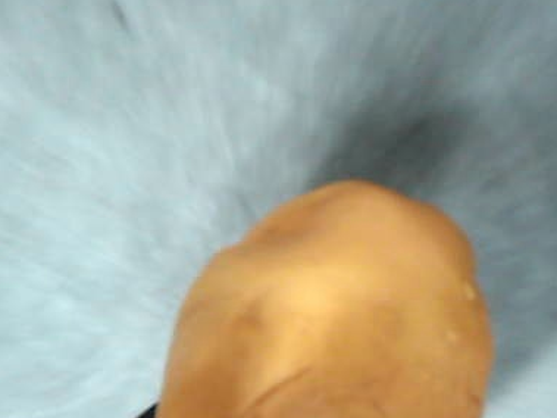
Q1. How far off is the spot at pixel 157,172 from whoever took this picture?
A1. Somewhere near 16.0 cm.

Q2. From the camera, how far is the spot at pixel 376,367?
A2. The depth is 8.3 cm.

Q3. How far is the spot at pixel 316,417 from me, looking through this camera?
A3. Roughly 8.2 cm.

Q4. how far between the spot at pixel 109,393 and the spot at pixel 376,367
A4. Close to 12.2 cm.

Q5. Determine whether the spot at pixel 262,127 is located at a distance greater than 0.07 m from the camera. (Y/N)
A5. Y

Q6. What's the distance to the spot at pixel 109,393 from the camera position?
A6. Its depth is about 18.4 cm.

